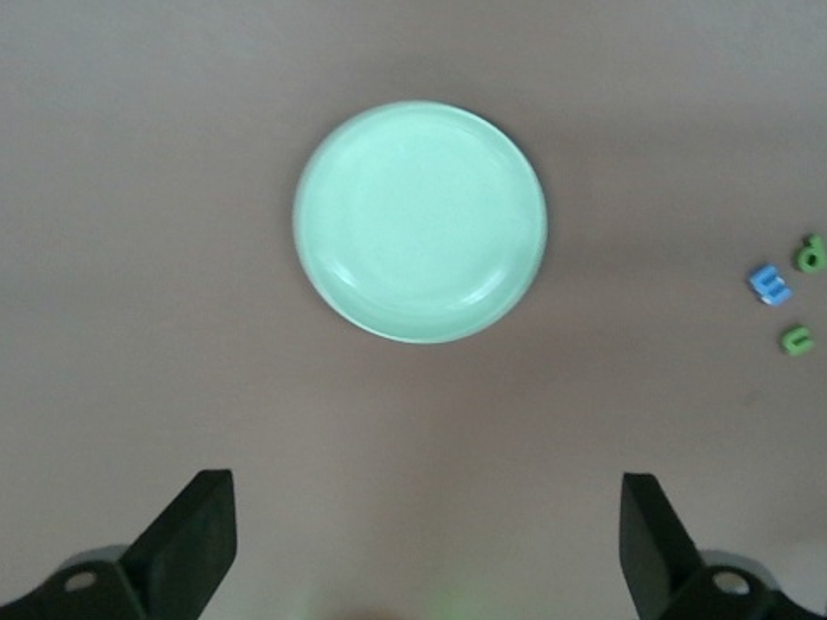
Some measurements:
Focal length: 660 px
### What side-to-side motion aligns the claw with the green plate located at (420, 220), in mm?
31 millimeters to the left.

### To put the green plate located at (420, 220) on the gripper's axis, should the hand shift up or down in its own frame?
Up.

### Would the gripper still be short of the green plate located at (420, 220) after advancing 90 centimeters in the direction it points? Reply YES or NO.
NO.

